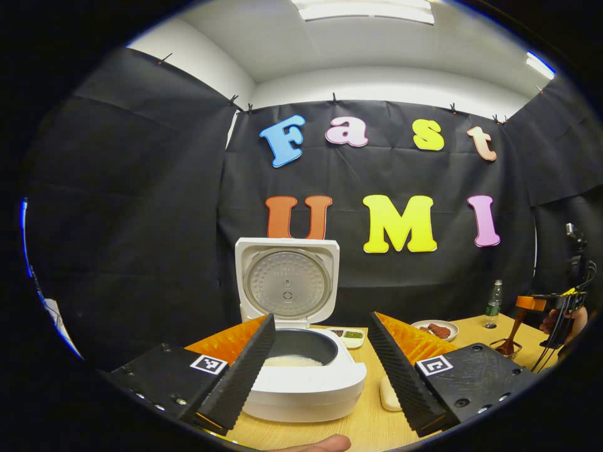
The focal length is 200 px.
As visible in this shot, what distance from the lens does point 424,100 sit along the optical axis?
897 mm

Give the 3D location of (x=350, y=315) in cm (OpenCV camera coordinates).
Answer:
(21.6, 47.1, 82.0)

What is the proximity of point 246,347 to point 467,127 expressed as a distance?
4.802ft

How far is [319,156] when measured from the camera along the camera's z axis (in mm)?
1000

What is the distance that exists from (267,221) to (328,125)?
707 mm

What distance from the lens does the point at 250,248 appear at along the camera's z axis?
1.376 ft

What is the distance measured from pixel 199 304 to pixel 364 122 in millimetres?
1404

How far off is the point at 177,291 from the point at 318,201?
0.829m

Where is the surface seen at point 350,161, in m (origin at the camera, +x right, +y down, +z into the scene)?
(0.244, -0.382, 0.969)

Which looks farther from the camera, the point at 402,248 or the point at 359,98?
the point at 359,98

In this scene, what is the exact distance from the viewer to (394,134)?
91.2 centimetres

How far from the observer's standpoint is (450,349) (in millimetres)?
66

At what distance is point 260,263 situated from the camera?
16.73 inches

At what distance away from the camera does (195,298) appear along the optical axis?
0.798 meters

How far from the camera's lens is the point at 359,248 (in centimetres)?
89.0

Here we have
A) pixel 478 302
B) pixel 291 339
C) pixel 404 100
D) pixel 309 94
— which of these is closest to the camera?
pixel 291 339

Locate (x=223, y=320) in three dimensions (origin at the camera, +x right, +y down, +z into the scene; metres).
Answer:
(-0.443, 0.568, 0.913)

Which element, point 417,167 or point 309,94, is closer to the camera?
point 417,167

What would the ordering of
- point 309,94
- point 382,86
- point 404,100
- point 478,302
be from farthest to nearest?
1. point 309,94
2. point 382,86
3. point 404,100
4. point 478,302

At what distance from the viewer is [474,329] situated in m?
0.459

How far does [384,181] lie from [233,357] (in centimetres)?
99.5

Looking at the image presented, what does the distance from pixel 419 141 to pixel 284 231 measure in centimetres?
91.7
